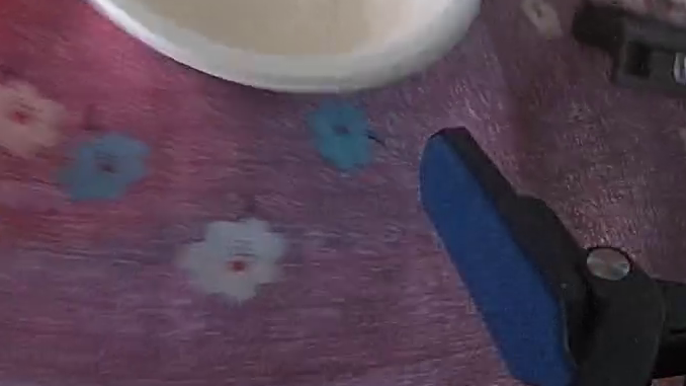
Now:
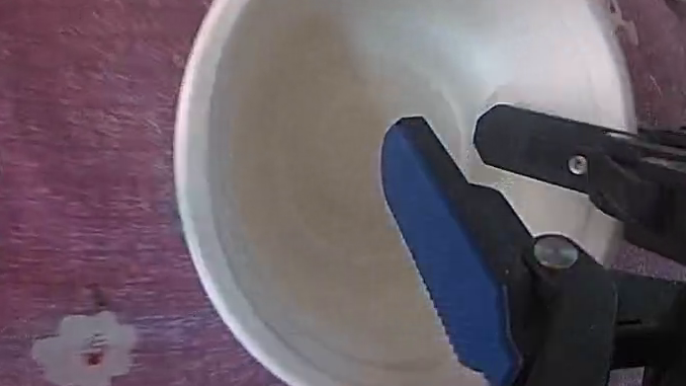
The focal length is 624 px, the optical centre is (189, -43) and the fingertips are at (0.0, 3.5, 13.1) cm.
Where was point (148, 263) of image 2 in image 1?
[294, 174]
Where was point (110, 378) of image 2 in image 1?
[255, 285]
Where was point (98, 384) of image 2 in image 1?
[243, 291]
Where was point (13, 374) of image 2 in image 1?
[159, 279]
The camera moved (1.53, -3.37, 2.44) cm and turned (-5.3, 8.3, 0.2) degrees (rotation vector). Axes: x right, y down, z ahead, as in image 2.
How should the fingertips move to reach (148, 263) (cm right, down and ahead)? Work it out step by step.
In image 1: (294, 174)
Lens distortion: too large to triangulate
Depth by eye ≈ 14.8 cm
Right of the camera ≈ -1.1 cm
Down from the camera ≈ 8.0 cm
From the fingertips = (right, down, depth) - fingertips = (-1.1, 8.0, 14.8) - (0.0, 3.5, 13.1) = (-1.1, 4.5, 1.7) cm
Is that point where the fingertips would close? no
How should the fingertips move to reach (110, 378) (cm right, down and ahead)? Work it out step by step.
In image 1: (255, 285)
Lens distortion: too large to triangulate
Depth by eye ≈ 12.8 cm
Right of the camera ≈ -2.0 cm
Down from the camera ≈ 10.4 cm
From the fingertips = (right, down, depth) - fingertips = (-2.0, 10.4, 12.8) - (0.0, 3.5, 13.1) = (-2.0, 6.9, -0.3) cm
Is that point where the fingertips would close? no
